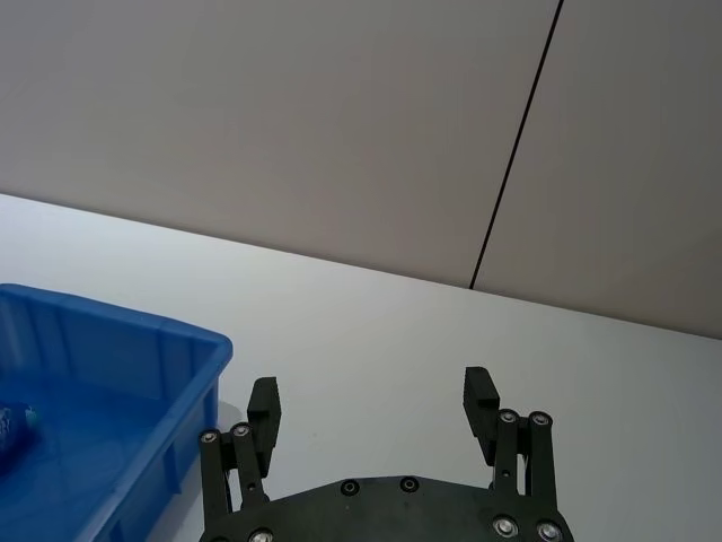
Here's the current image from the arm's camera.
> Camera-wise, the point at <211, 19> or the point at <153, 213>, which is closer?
point at <211, 19>
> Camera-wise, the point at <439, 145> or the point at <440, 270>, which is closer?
point at <439, 145>
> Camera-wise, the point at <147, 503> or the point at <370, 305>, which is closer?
point at <147, 503>
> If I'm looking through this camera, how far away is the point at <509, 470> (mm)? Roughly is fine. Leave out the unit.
133
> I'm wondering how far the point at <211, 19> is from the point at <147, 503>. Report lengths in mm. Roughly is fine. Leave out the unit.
447
